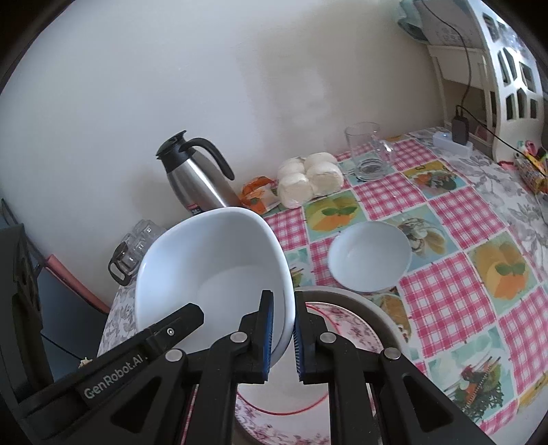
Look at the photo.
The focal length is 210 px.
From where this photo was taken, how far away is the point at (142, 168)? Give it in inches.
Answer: Depth: 22.9 in.
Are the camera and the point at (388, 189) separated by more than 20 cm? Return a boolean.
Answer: true
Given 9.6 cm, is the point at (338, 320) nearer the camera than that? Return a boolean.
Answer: false
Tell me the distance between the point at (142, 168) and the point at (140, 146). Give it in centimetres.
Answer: About 8.1 cm.
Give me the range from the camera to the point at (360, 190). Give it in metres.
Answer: Looks like 0.416 m.
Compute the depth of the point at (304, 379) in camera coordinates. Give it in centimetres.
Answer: I'd say 6.4 cm.
